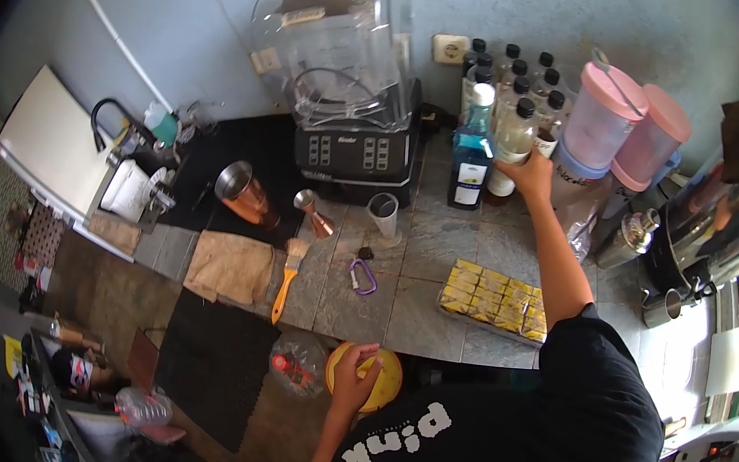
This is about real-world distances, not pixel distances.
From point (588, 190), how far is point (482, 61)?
12.96 inches

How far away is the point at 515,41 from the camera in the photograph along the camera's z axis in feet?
1.413

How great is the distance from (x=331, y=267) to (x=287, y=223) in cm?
55.0

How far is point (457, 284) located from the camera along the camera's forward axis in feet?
1.505

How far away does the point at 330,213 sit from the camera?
647mm

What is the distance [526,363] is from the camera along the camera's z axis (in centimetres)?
43.7

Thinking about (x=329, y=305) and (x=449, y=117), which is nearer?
(x=329, y=305)

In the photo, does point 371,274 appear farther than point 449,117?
No

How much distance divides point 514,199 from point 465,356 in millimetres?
365

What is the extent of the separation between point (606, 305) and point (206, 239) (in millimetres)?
994

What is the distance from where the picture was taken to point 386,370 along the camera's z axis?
95.1cm

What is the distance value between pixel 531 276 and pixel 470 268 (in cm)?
16.4

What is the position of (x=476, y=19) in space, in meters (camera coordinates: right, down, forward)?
(0.218, -0.447, 0.433)

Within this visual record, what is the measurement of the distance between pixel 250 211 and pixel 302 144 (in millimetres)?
188

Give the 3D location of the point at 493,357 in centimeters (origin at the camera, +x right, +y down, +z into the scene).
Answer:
(23.2, 24.1, 45.4)

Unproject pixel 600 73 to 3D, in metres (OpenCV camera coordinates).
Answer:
(0.364, -0.254, 0.278)

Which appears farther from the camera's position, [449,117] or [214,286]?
[449,117]

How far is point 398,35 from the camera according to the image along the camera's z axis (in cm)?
34.1

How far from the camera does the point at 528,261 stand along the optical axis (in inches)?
20.50

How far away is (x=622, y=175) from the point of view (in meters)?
0.395

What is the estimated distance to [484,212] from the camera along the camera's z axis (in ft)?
1.917
